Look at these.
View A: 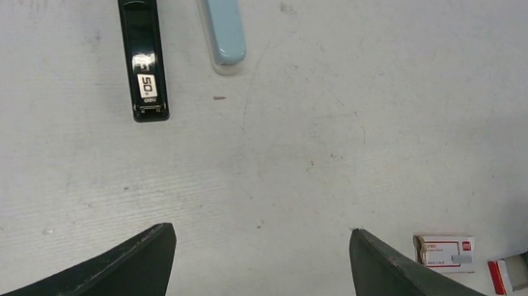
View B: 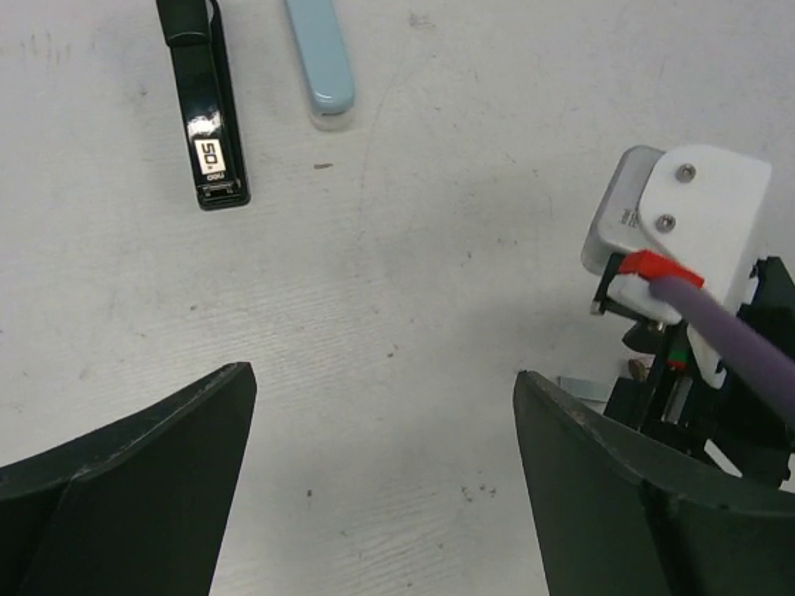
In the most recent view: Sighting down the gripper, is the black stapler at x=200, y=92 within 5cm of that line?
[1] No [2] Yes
1

